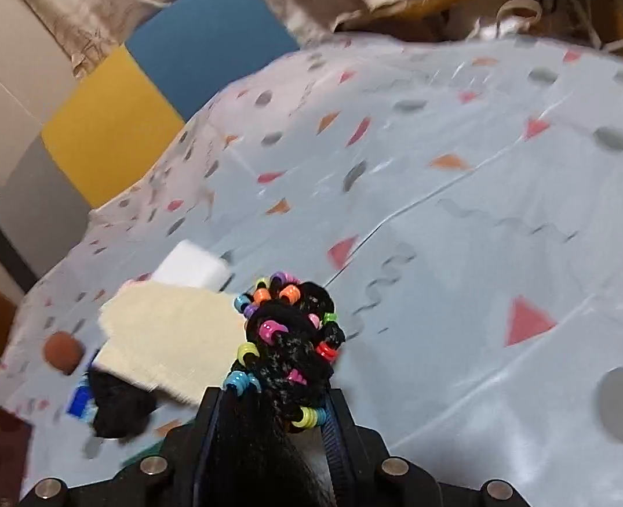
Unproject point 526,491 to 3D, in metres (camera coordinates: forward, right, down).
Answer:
(0.091, 0.083, 0.081)

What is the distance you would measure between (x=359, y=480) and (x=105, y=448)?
0.252 meters

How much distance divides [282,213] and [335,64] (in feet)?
1.015

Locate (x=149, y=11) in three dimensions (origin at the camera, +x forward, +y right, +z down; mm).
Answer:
(810, -446, -750)

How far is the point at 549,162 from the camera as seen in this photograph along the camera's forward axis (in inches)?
7.74

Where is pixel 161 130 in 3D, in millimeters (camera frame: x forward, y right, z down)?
(874, -396, -347)

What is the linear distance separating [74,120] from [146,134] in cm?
24.8

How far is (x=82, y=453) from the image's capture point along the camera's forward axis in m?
0.223

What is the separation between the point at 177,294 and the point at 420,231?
0.168m

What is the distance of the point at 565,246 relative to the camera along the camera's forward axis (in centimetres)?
15.4

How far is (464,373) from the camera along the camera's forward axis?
0.459 ft

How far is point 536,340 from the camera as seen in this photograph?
0.132 metres

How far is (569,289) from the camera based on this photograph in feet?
0.452

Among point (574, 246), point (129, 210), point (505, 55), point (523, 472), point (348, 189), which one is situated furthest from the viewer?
point (129, 210)

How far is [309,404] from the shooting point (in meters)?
0.104

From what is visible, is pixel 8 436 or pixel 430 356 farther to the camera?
pixel 8 436

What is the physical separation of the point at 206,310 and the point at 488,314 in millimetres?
173

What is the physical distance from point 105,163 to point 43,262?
441mm

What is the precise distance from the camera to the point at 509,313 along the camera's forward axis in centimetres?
14.8

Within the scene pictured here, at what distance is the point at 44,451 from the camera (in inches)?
9.94

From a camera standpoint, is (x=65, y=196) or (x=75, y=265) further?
(x=65, y=196)

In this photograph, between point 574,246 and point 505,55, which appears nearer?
point 574,246

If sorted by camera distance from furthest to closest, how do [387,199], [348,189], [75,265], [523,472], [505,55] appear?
1. [75,265]
2. [505,55]
3. [348,189]
4. [387,199]
5. [523,472]
